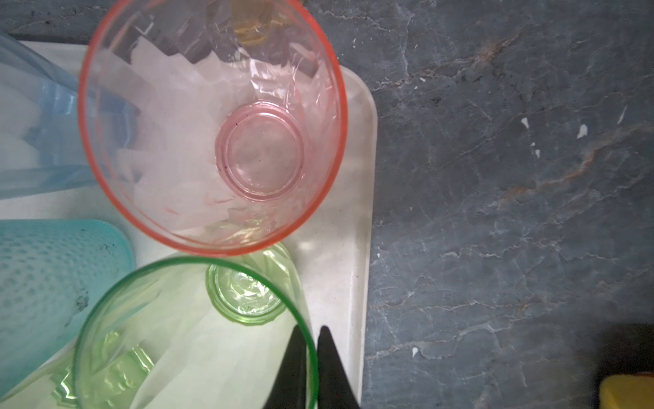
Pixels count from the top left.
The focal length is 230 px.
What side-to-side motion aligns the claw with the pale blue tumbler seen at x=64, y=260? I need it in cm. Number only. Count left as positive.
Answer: +12.8
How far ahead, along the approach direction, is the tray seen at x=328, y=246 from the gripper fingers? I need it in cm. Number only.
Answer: 7.9
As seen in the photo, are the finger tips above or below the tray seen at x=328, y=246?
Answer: Below
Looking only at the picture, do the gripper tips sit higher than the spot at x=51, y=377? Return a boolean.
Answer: True
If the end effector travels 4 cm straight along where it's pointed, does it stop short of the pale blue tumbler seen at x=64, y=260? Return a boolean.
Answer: False
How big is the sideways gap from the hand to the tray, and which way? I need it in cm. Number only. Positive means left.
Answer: -0.8
